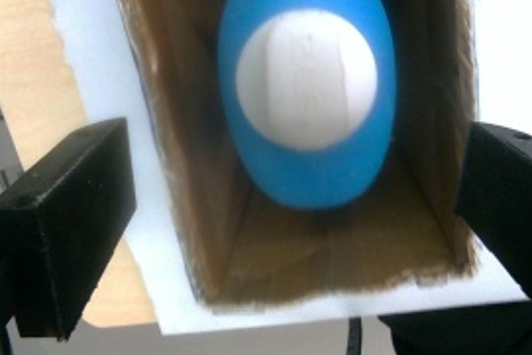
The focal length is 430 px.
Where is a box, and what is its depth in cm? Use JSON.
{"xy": [271, 253], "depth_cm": 17.8}
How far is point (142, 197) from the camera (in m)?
0.33
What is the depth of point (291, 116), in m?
0.10
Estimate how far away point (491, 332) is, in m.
0.43
